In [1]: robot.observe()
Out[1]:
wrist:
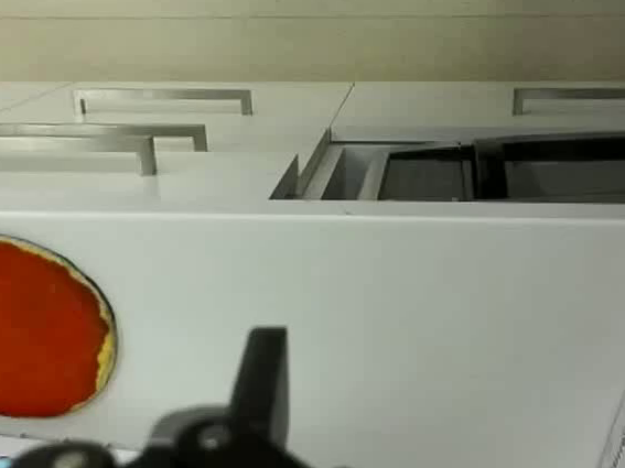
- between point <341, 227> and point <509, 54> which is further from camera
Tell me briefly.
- Point <509, 54> is more distant.
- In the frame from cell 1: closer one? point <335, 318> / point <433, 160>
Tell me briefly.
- The closer one is point <335, 318>.
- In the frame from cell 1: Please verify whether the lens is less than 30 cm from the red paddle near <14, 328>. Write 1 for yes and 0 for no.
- 0
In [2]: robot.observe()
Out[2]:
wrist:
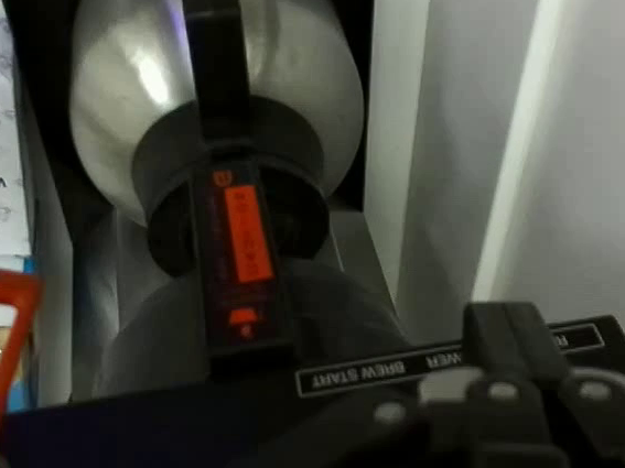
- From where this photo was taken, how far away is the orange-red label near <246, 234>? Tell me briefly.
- Close to 25.9 cm.
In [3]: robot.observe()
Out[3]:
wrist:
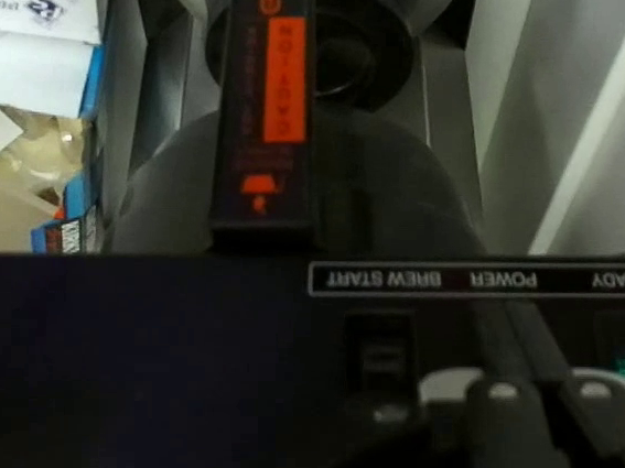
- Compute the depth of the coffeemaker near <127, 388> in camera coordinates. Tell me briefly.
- 17.7 cm or so.
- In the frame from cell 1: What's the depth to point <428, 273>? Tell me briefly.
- 57.9 cm.
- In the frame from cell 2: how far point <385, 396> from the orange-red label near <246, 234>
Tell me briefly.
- Around 14.4 cm, point to point.
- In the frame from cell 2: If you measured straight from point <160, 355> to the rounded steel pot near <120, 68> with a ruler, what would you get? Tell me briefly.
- Just about 20.6 cm.
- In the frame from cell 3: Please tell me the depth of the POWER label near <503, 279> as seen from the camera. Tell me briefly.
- Looks like 19.3 cm.
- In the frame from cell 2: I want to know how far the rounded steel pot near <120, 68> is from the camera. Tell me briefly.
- Roughly 43.4 cm.
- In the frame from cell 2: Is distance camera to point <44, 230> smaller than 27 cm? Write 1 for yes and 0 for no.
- 0
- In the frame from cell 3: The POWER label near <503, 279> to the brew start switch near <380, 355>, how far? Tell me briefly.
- About 3.7 cm, straight-line.
